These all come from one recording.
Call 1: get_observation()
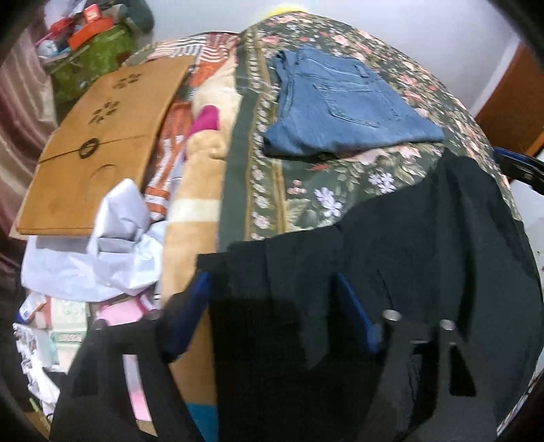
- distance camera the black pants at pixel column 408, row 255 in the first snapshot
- 10.9 centimetres, roughly.
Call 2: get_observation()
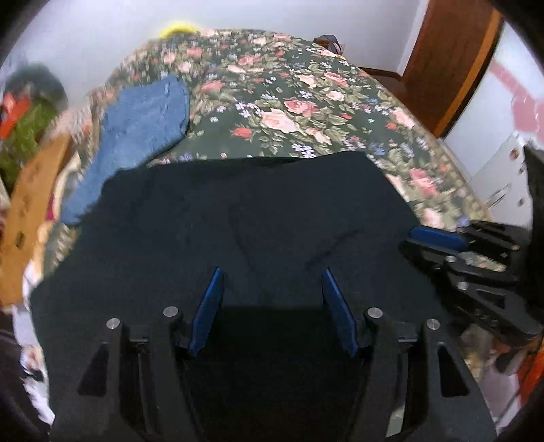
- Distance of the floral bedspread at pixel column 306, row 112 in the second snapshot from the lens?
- It's about 27.8 centimetres away.
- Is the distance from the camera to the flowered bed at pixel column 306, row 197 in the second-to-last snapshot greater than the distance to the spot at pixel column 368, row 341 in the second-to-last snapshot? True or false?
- true
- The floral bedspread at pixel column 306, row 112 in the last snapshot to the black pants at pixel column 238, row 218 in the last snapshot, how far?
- Close to 21.9 centimetres.
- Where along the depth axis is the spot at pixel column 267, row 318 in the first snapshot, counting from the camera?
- About 10.0 centimetres.
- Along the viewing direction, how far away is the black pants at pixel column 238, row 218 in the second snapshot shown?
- The depth is 14.5 centimetres.
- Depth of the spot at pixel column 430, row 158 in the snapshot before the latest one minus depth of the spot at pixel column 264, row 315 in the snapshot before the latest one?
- Roughly 7.3 centimetres farther from the camera.
